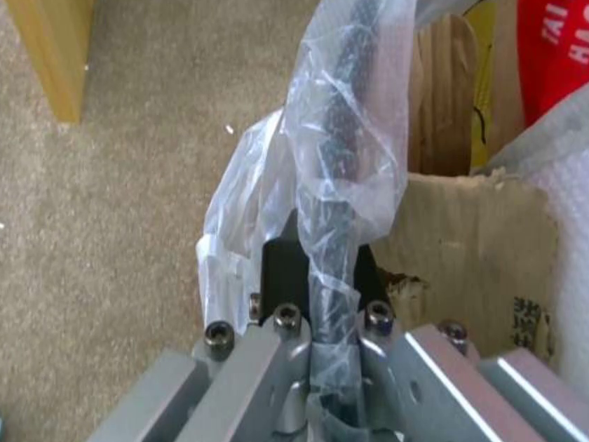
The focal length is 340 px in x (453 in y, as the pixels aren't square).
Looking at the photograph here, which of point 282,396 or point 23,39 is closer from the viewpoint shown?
point 282,396

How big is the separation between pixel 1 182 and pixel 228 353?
1.331ft

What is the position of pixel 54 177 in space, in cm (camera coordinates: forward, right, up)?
(37.2, -27.1, 3.7)

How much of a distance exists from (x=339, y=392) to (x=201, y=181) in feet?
1.126

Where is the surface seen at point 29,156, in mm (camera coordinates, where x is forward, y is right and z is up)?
(374, -301, 55)

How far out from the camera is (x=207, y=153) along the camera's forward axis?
16.76 inches

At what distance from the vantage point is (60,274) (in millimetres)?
341

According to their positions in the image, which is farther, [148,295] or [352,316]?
[148,295]

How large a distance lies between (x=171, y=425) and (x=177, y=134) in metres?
0.391

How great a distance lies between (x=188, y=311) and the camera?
35.8 cm

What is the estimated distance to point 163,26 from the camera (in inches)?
18.76

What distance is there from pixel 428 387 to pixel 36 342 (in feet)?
1.221

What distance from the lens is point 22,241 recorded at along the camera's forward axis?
0.342 m

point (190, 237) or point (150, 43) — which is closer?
point (190, 237)

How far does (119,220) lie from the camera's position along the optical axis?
373 millimetres

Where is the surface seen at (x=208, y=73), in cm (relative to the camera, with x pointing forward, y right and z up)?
(46.7, -11.7, 15.1)

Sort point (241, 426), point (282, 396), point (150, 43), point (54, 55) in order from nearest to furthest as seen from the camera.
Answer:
point (241, 426) → point (282, 396) → point (54, 55) → point (150, 43)

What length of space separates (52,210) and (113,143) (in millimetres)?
88

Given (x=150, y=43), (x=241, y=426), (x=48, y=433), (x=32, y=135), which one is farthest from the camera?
(x=150, y=43)

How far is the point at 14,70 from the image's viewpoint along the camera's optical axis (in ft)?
1.329

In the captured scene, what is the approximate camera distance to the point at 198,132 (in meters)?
0.432

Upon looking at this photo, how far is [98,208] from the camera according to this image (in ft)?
1.221

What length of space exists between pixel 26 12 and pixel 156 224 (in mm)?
187
